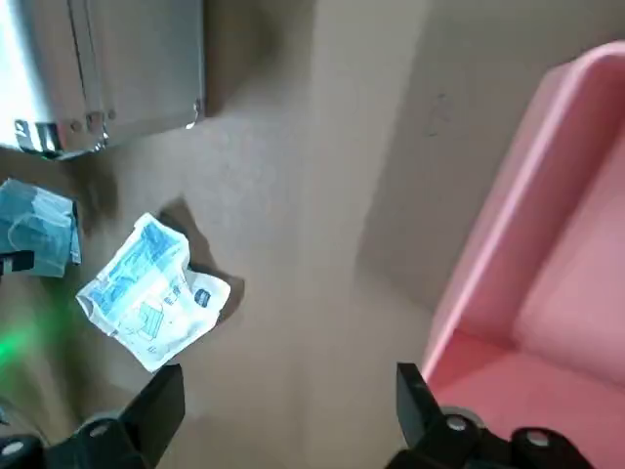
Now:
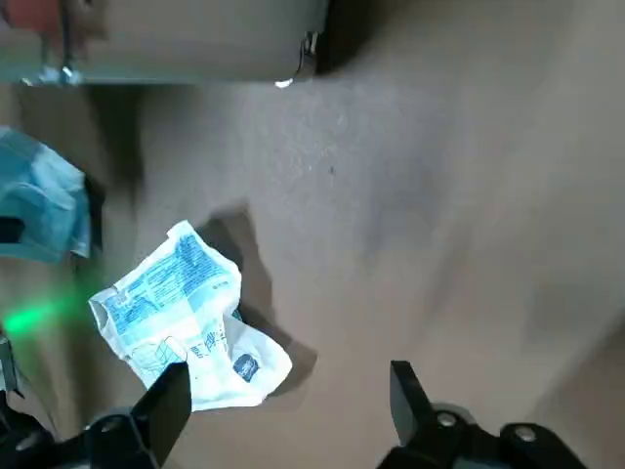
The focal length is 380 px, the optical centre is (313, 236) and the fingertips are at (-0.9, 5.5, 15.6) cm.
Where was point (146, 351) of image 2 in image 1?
[131, 317]
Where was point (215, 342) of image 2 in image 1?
[179, 289]
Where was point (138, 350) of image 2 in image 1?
[123, 320]
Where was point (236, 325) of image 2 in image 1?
[191, 274]
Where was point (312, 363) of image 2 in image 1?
[243, 286]
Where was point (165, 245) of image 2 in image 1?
[133, 235]
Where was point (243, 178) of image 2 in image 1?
[177, 180]
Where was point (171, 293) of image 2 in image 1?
[143, 266]
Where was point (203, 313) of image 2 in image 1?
[168, 271]
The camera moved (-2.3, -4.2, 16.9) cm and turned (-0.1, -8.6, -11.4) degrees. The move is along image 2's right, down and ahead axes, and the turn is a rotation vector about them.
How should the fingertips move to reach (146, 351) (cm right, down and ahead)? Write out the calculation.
Match in image 1: (131, 317)
Lens distortion: small
Without the rotation = (131, 317) rotated by (0.1, 8.6, 11.4) degrees = (185, 282)
Disparity in y = 282 − 351 = -69 px
Pixels from centre = 282 − 236 = 46 px
Depth = (focal length × move down − pixels from centre × move ahead) ÷ disparity = (380 × (-4.2) − 46 × 16.9) ÷ (-69) = (-1596 − 777.4) ÷ (-69) = -2373.4 ÷ (-69) = 34.4 cm
Right of the camera ≈ -15.3 cm
Down from the camera ≈ 10.6 cm
From the fingertips = (right, down, depth) − fingertips = (-15.3, 10.6, 34.4) − (-0.9, 5.5, 15.6) = (-14.4, 5.1, 18.8) cm
Is that point where the fingertips would close? no
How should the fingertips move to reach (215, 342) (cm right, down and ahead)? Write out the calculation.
Match in image 1: (179, 289)
Lens distortion: small
Without the rotation = (179, 289) rotated by (0.1, 8.6, 11.4) degrees = (233, 265)
Disparity in y = 265 − 342 = -77 px
Pixels from centre = 265 − 236 = 29 px
Depth = (focal length × move down − pixels from centre × move ahead) ÷ disparity = (380 × (-4.2) − 29 × 16.9) ÷ (-77) = (-1596 − 490.1) ÷ (-77) = -2086.1 ÷ (-77) = 27.1 cm
Right of the camera = (x − centre x) × depth ÷ focal length = (215 − 313) × 27.1 ÷ 380 = -7.0 cm
Down from the camera = (y − centre y) × depth ÷ focal length = (342 − 236) × 27.1 ÷ 380 = 7.6 cm
From the fingertips = (right, down, depth) − fingertips = (-7.0, 7.6, 27.1) − (-0.9, 5.5, 15.6) = (-6.1, 2.1, 11.5) cm
Is that point where the fingertips would close? no
